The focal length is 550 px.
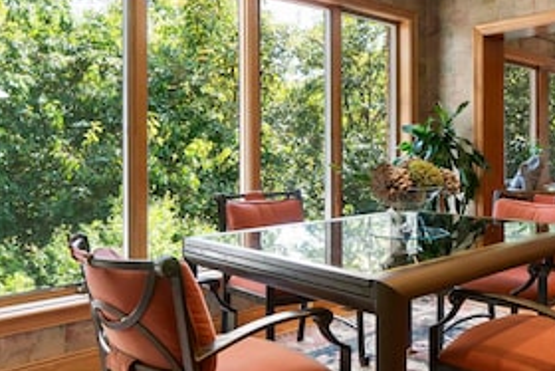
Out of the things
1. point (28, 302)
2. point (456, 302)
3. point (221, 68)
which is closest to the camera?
point (456, 302)

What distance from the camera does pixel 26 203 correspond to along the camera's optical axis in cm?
312

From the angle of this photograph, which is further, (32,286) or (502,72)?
(502,72)

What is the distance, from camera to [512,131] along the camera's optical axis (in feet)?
17.9

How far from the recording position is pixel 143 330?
4.98 feet

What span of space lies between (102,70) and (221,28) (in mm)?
843

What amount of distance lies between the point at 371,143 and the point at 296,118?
2.68 ft

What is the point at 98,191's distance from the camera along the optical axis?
3.32 meters

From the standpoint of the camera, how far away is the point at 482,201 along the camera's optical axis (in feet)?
14.9

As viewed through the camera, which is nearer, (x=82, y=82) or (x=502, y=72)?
(x=82, y=82)

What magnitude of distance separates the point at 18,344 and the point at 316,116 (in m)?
2.35

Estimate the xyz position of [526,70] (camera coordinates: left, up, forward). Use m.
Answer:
(-2.72, 1.25, 5.55)

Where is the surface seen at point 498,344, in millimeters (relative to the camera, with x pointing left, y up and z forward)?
(-739, -526, 1763)

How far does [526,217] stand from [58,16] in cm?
276

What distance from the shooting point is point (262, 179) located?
3939 millimetres

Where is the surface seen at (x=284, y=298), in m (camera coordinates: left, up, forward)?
(-0.06, -0.56, 2.85)

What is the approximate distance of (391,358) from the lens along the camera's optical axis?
4.86ft

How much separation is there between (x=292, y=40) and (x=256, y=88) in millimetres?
544

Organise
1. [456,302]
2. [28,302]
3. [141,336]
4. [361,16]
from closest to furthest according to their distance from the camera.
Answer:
[141,336] → [456,302] → [28,302] → [361,16]

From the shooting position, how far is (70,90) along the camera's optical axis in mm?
3206

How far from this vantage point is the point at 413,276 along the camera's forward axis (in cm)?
158

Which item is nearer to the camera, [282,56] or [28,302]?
[28,302]

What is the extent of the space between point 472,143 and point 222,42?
2.20m
